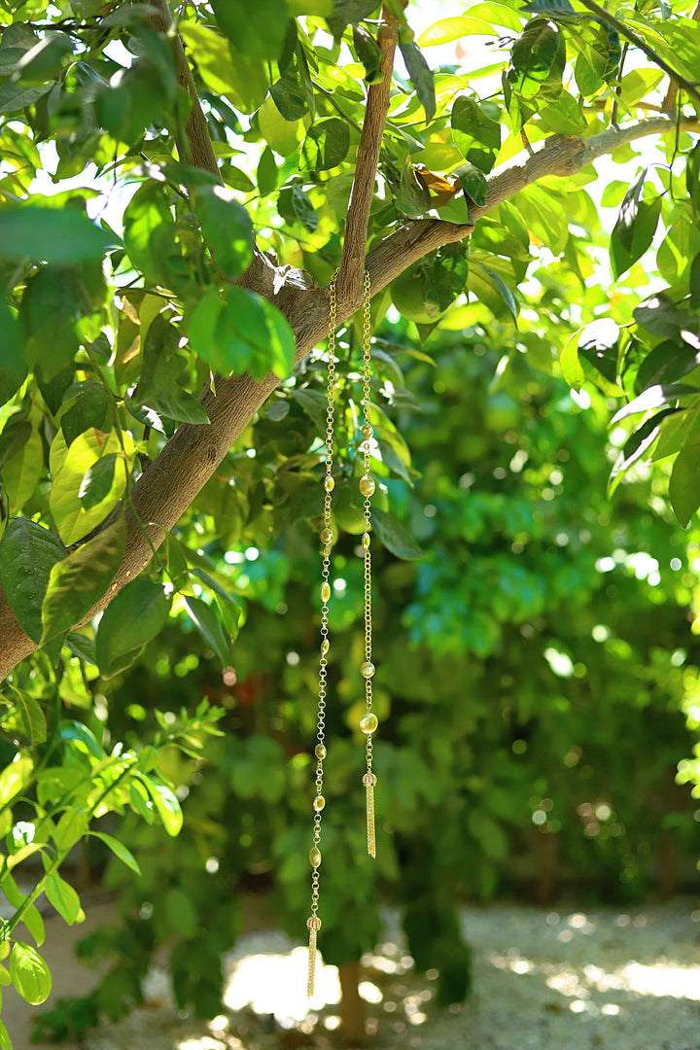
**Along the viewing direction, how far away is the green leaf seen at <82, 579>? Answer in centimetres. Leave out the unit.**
77.9

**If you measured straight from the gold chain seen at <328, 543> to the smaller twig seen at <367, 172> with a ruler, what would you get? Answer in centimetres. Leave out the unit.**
27.1

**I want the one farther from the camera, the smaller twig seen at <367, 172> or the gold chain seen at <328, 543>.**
gold chain

